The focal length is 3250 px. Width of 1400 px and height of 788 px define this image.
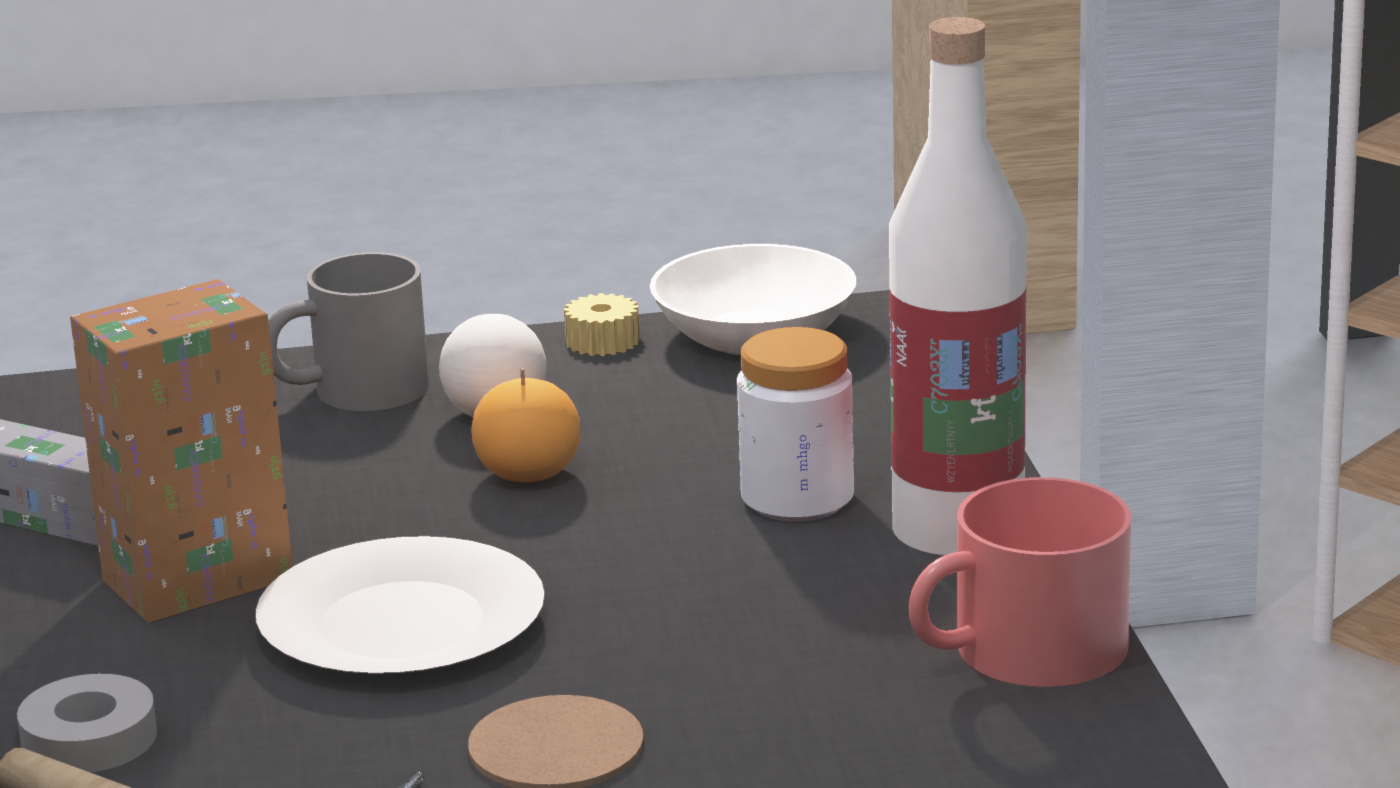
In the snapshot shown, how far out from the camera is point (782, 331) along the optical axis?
1889 millimetres

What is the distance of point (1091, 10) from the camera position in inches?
128.51

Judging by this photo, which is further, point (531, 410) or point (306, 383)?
point (306, 383)

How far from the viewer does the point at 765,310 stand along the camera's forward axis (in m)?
2.162

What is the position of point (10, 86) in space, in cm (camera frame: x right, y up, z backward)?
(-109.6, 48.9, -516.7)

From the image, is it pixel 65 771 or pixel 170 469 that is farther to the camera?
pixel 170 469

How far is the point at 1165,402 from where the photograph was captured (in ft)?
11.131

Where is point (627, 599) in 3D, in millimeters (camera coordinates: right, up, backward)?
(-40, -114, -1804)

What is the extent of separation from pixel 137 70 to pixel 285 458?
3.290 metres

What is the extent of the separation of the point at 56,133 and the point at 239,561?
3.393m

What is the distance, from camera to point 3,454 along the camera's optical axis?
74.62 inches

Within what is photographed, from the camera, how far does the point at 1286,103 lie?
501.5 centimetres

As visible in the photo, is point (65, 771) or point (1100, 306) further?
point (1100, 306)

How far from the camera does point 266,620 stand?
176.7cm

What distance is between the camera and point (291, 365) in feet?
6.945

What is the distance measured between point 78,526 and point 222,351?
0.188m

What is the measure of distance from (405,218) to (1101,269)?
1612mm
